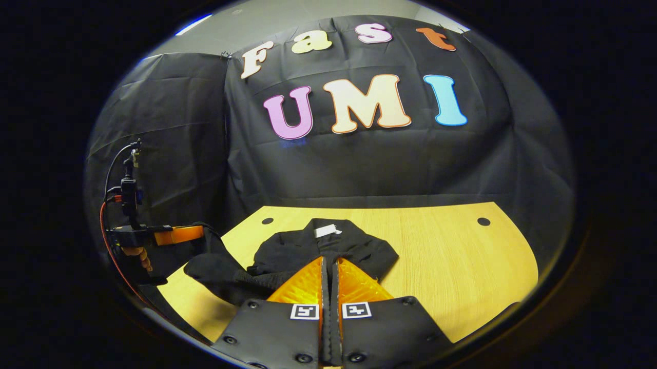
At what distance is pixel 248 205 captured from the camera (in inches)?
41.98

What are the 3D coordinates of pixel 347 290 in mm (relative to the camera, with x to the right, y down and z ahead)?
(14, 63, 90)

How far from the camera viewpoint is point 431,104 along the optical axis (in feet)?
1.70

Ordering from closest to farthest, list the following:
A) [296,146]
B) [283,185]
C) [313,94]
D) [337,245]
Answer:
1. [337,245]
2. [313,94]
3. [296,146]
4. [283,185]

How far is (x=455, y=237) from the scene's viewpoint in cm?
38.0

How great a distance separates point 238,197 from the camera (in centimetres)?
102.7

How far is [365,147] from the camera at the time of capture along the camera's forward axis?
728 millimetres

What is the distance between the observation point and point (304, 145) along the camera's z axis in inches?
32.21

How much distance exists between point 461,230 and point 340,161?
2.057 ft

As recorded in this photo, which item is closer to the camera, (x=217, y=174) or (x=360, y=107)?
(x=360, y=107)

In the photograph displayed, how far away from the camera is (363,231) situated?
0.50 m

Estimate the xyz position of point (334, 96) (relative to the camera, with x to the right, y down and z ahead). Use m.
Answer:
(0.045, -0.550, 0.650)

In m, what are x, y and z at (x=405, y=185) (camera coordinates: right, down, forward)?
(0.387, -0.082, 0.752)

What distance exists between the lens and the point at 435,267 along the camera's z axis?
30.8 cm

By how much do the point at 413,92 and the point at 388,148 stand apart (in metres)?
0.34

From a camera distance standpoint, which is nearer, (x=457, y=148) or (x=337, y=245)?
(x=337, y=245)

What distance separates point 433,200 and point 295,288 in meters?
0.86

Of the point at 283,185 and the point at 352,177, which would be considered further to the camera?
the point at 283,185

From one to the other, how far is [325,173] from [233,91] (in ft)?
2.85

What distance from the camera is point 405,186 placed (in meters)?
0.75

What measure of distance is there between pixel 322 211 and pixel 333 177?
0.794 ft

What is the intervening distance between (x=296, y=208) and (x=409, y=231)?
1.618 ft

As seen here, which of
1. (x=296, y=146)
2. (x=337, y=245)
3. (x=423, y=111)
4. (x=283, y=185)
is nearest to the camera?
(x=337, y=245)
